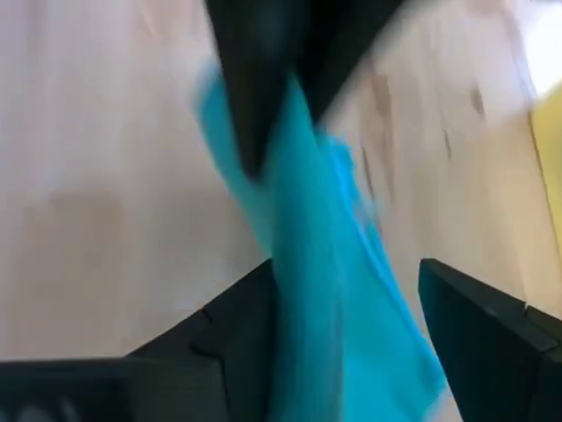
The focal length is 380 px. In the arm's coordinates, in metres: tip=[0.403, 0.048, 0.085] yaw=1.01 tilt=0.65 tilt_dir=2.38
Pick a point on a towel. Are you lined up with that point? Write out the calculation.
Towel: at (316, 223)
Going straight down, the gripper lands at: (318, 295)
Offset right in the image ≈ -0.017 m
Offset up in the image ≈ 0.010 m
Image right, in the arm's axes = (cos(yaw), sin(yaw)) = (cos(1.01), sin(1.01)) = (0.532, 0.847)
Image up, in the arm's axes = (-sin(yaw), cos(yaw)) = (-0.847, 0.532)
Move = offset right × image right + offset up × image up = -0.017 × (0.532, 0.847) + 0.010 × (-0.847, 0.532) = (-0.018, -0.009) m
Target = tip + move = (0.403, 0.048) + (-0.018, -0.009) = (0.385, 0.039) m
Length of the move = √((-0.018)² + (-0.009)²) = 0.02012 m
Lined up (within 0.02 m)? 0.02012 ≥ 0.02, so no
